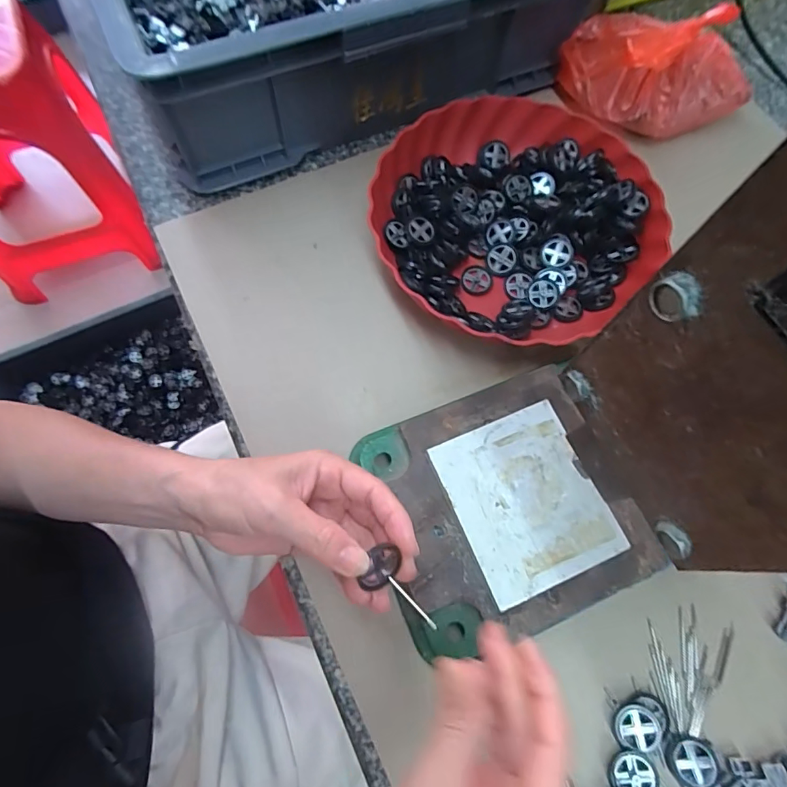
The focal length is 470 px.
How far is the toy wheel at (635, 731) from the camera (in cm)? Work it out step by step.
Edges: (639, 704), (639, 751)
Actual size ≈ 3.0 cm
Size in pixels = 751 - 704 = 47 px
Distance from the camera = focal length · actual size / size in pixels = 470 · 3.0 / 47 = 30.0 cm
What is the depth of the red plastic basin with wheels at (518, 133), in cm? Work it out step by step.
Edges: (366, 220), (671, 220)
Actual size ≈ 26.6 cm
Size in pixels = 671 - 366 = 305 px
Distance from the camera = focal length · actual size / size in pixels = 470 · 26.6 / 305 = 41.0 cm
